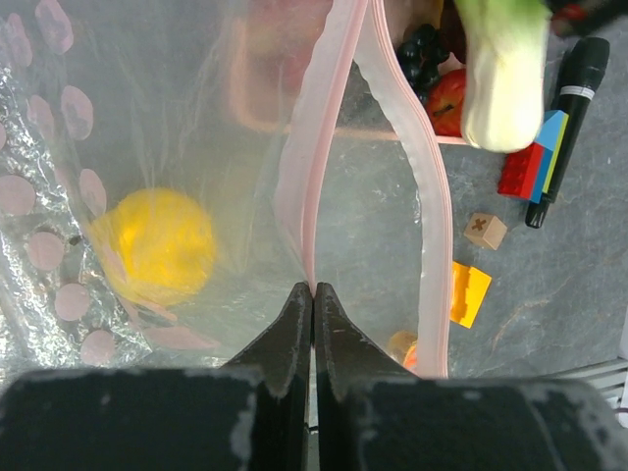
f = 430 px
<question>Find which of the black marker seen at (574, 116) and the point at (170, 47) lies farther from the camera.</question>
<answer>the black marker seen at (574, 116)</answer>
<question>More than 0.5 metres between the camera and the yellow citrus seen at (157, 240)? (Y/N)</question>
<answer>N</answer>
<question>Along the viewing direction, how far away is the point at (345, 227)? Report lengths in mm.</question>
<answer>about 414 millimetres</answer>
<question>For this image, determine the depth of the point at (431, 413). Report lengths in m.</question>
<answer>about 0.031 metres</answer>
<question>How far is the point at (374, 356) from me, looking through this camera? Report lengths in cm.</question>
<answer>about 8.4 centimetres</answer>
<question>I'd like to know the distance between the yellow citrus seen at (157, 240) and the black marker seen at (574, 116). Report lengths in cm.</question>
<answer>about 49.0 centimetres</answer>
